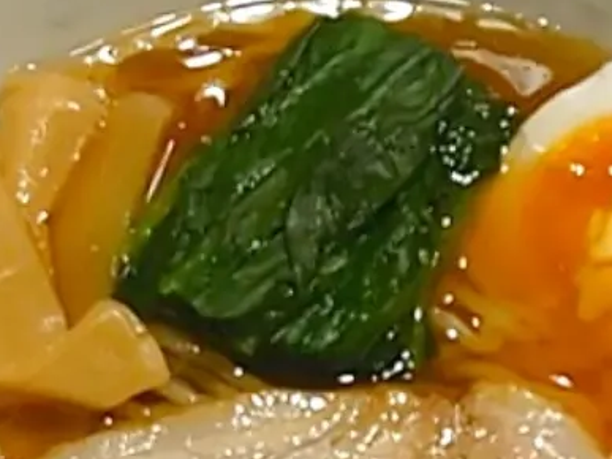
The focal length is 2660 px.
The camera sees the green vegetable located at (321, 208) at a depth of 35cm.
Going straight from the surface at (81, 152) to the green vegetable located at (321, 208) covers 3cm.
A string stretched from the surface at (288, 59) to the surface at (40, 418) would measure 6cm.
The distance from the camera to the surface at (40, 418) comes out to 35cm.
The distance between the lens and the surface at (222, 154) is 35cm.
